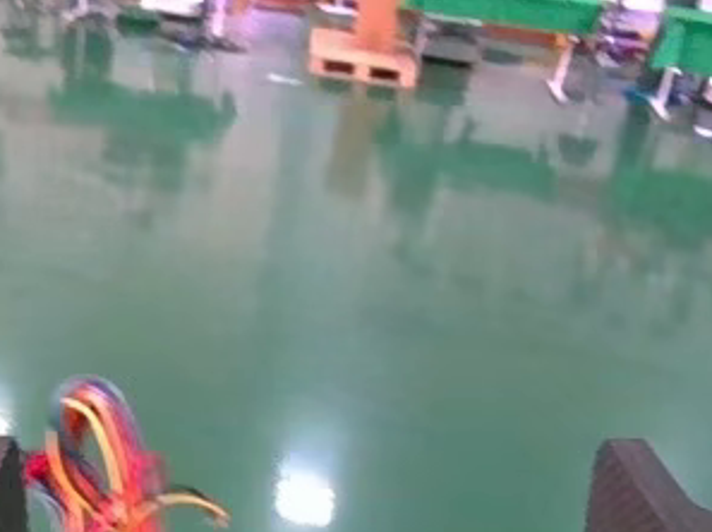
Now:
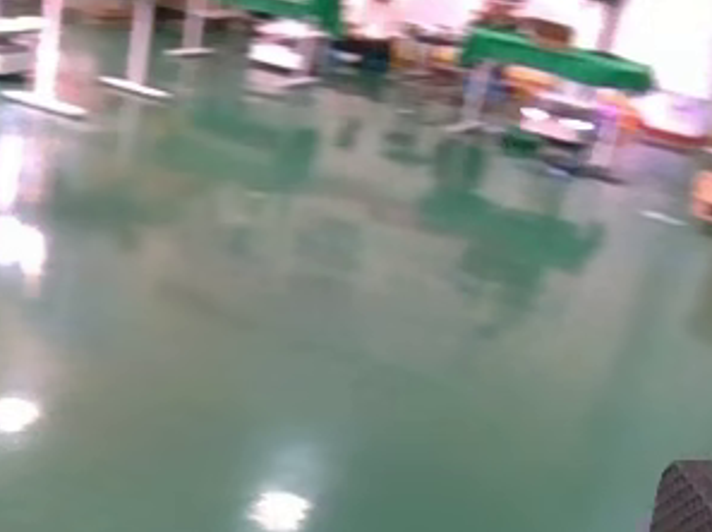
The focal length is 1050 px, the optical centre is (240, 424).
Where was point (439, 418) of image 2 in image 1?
[95, 313]
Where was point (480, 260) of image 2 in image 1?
[124, 147]
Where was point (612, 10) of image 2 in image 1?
out of view
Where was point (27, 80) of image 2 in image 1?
out of view
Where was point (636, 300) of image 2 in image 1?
[270, 164]
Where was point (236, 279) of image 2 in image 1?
out of view
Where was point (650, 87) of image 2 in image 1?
out of view
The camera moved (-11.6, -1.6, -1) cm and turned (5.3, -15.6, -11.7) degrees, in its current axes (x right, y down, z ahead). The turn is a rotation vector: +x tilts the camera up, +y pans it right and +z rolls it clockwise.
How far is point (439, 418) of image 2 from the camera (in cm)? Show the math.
Match in image 1: (95, 313)
Lens distortion: small
Without the rotation = (95, 313) rotated by (-5.3, 15.6, 11.7) degrees = (396, 413)
Disparity in x = 396 - 439 = -43 px
Pixels from centre = 396 - 240 = 156 px
Depth = (focal length · move right - pixels from centre · move ahead) / disparity = (1050 · (-11.6) - 156 · (-1)) / (-43) = (-12180 - (-156)) / (-43) = -12024 / (-43) = 279.6 cm
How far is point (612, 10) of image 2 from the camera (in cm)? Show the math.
Match in image 1: out of view, so can't triangulate
Depth ≈ 529.9 cm
